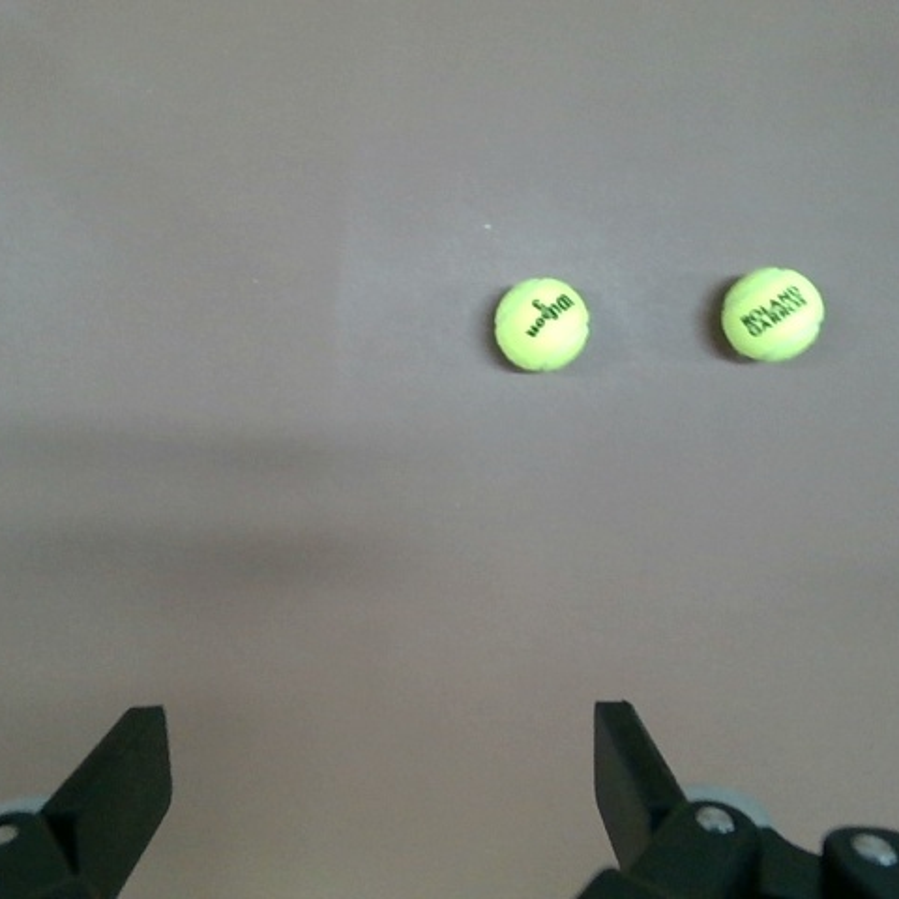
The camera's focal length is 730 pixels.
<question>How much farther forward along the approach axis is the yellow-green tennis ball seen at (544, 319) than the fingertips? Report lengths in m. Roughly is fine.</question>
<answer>about 0.38 meters</answer>
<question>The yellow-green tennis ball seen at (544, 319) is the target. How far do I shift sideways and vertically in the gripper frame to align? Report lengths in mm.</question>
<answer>right: 98 millimeters, up: 114 millimeters</answer>
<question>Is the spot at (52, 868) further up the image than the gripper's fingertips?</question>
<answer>no</answer>
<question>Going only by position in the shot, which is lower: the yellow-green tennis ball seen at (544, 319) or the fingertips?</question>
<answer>the fingertips</answer>
